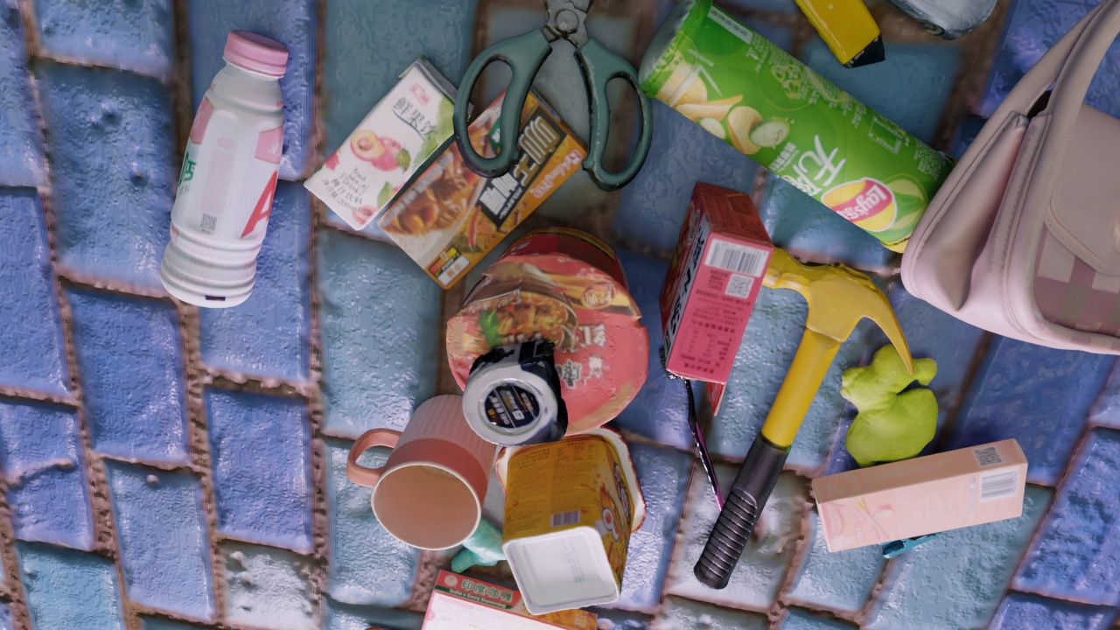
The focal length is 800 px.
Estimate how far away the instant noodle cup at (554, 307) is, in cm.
58.5
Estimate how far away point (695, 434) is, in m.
0.667
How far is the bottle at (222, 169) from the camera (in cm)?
58.5
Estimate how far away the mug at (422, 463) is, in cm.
65.1
